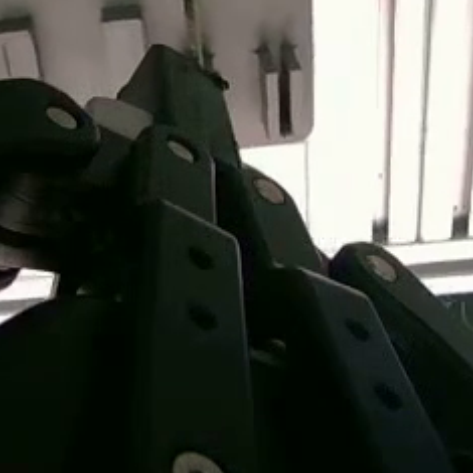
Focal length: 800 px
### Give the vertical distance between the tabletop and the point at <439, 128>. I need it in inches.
0.0 inches.

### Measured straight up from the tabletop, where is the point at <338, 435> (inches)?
10.8 inches.

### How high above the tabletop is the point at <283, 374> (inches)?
10.3 inches.

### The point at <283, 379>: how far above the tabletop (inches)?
10.4 inches.

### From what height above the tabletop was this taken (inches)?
13.1 inches.

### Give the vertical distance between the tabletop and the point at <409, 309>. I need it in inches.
9.6 inches.

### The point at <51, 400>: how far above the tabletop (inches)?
10.9 inches.

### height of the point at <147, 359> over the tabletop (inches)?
10.8 inches.

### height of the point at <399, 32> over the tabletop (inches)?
0.0 inches.

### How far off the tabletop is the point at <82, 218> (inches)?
9.3 inches.

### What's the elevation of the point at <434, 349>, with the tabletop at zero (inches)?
9.8 inches.

